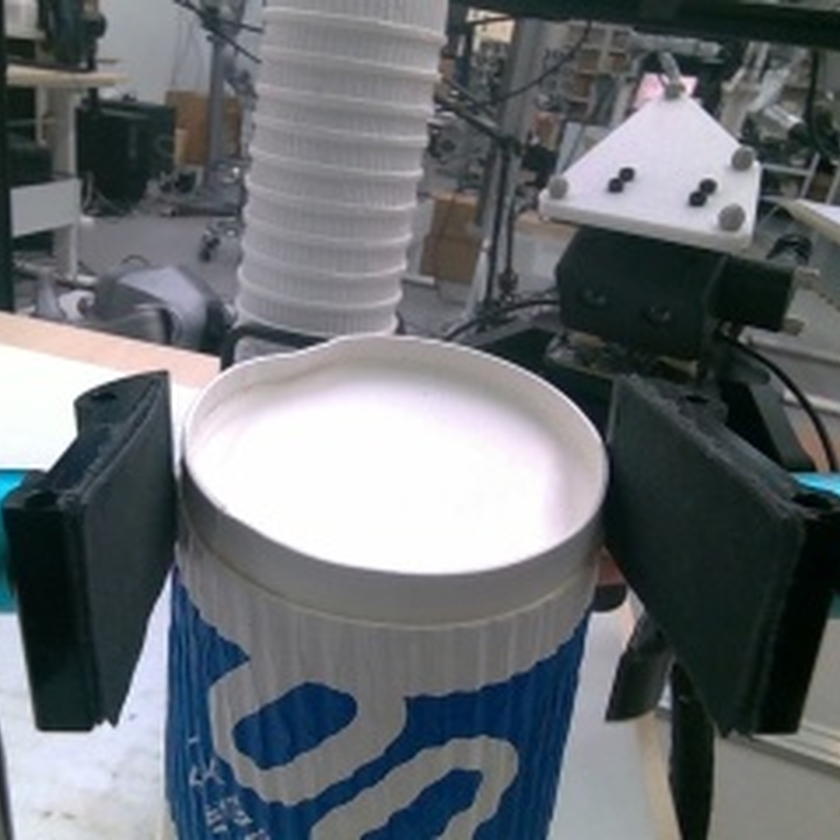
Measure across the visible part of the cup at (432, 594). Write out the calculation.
Real size ≈ 5.0 cm
Edges: (176, 581), (589, 603)
Size in the image = sqrt((589 - 176)^2 + (603 - 581)^2) = 414 px
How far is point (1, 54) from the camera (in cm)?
123.8
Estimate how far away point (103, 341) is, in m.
0.66
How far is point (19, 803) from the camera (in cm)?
25.5
